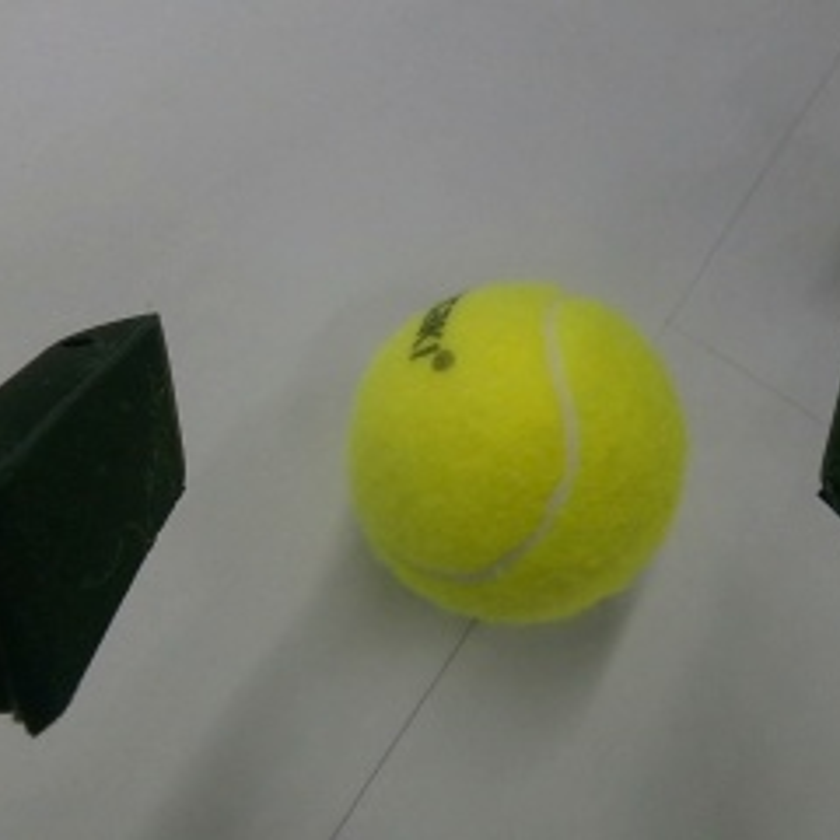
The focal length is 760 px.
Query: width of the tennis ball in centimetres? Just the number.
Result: 6.0
